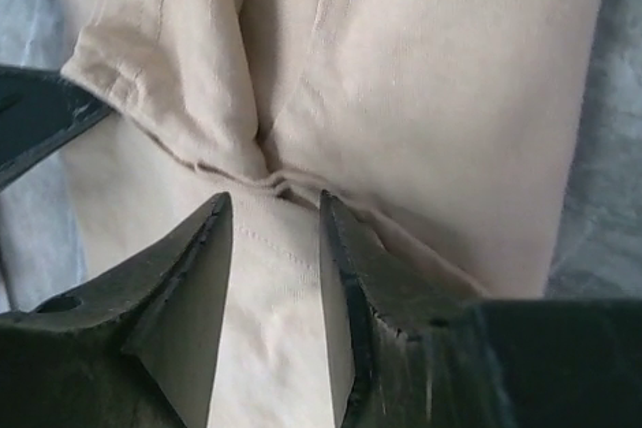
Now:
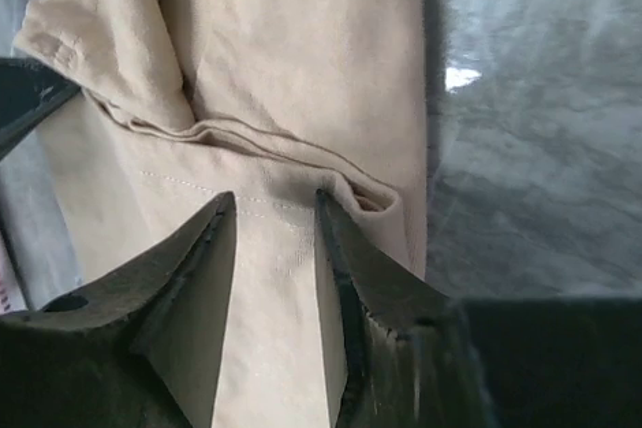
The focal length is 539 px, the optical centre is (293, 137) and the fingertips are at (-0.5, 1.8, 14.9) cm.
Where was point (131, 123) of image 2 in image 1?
[198, 166]
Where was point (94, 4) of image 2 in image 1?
[157, 32]
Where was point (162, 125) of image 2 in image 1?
[235, 172]
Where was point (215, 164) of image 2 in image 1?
[291, 219]
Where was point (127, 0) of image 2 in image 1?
[214, 40]
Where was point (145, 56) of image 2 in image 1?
[227, 101]
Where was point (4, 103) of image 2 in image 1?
[33, 119]
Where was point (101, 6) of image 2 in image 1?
[165, 34]
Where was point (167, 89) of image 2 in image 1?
[245, 136]
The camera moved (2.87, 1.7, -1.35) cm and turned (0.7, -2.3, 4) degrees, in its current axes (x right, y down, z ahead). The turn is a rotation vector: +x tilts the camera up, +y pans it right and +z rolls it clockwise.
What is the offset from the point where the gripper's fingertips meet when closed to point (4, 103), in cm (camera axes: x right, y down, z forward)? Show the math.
Same point in image 1: (33, 119)
Lens distortion: small
With the camera's turn undone = (33, 119) rotated by (-0.7, 2.3, -4) degrees = (59, 143)
Parallax in x = 59 - 4 = 55 px
Pixels from centre = 59 - 293 = -234 px
Depth = (focal length * move right - pixels from centre * move ahead) / parallax = (539 * 2.87 - (-234) * (-1.35)) / 55 = (1546.93 - 315.9) / 55 = 1231.03 / 55 = 22.4 cm
Right of the camera = (x - centre x) * depth / focal length = (4 - 293) * 22.4 / 539 = -12.0 cm
Down from the camera = (y - centre y) * depth / focal length = (103 - 137) * 22.4 / 539 = -1.4 cm
From the fingertips = (right, down, depth) - fingertips = (-12.0, -1.4, 22.4) - (-0.5, 1.8, 14.9) = (-11.5, -3.2, 7.5) cm
Between the fingers? no
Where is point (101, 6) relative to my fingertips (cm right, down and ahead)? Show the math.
Same point in image 1: (165, 34)
Lens distortion: small
With the camera's turn undone = (165, 34) rotated by (-0.7, 2.3, -4) degrees = (181, 50)
Parallax in x = 181 - 101 = 80 px
Pixels from centre = 181 - 293 = -112 px
Depth = (focal length * move right - pixels from centre * move ahead) / parallax = (539 * 2.87 - (-112) * (-1.35)) / 80 = (1546.93 - 151.2) / 80 = 1395.73 / 80 = 17.4 cm
Right of the camera = (x - centre x) * depth / focal length = (101 - 293) * 17.4 / 539 = -6.2 cm
Down from the camera = (y - centre y) * depth / focal length = (6 - 137) * 17.4 / 539 = -4.2 cm
From the fingertips = (right, down, depth) - fingertips = (-6.2, -4.2, 17.4) - (-0.5, 1.8, 14.9) = (-5.7, -6.0, 2.5) cm
Between the fingers? no
